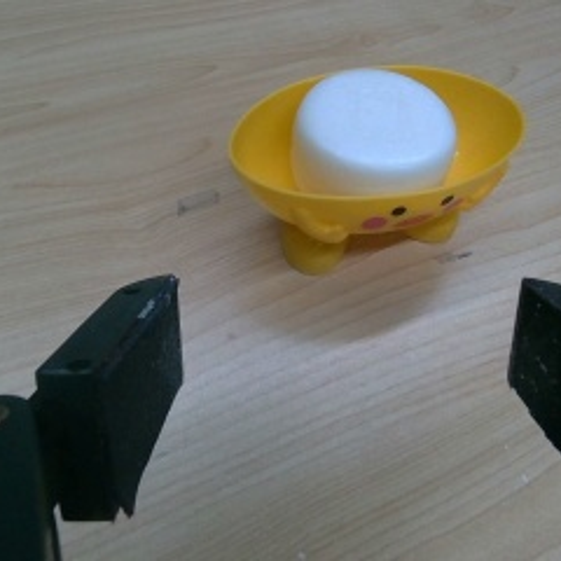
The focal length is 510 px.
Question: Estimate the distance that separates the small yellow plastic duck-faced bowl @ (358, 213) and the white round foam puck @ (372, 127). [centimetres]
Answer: About 3.4 cm apart.

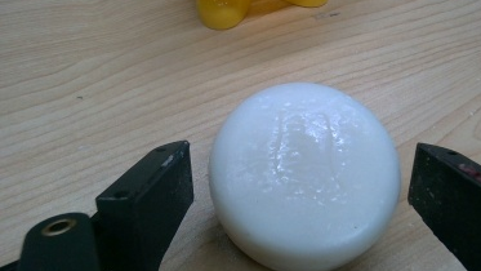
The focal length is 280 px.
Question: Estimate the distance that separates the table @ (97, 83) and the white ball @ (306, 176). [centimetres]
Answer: About 12.5 cm apart.

